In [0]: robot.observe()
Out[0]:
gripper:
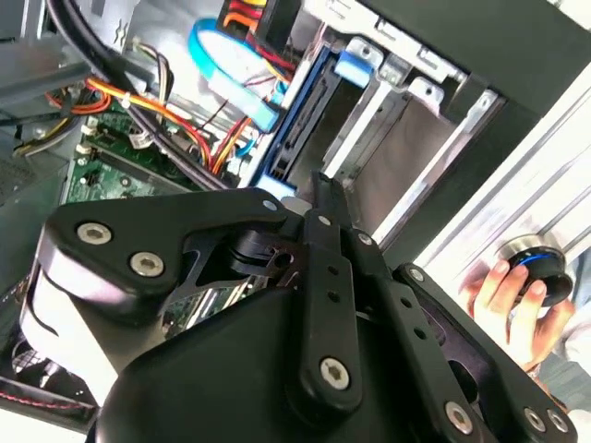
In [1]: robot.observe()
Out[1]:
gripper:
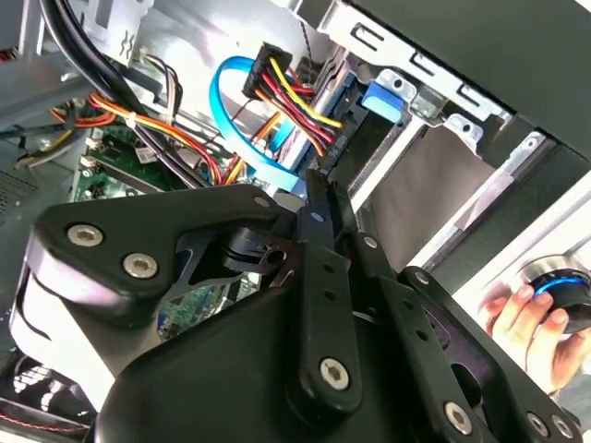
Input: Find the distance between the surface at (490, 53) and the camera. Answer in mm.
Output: 126 mm.
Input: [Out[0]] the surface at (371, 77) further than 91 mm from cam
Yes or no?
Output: Yes.
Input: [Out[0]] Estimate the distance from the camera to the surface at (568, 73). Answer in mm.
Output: 152 mm.
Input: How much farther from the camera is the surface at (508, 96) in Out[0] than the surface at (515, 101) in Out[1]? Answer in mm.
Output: 25 mm.
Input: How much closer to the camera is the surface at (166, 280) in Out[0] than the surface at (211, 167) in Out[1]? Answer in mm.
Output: 193 mm.
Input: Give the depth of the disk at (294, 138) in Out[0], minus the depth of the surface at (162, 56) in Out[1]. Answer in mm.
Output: -104 mm.
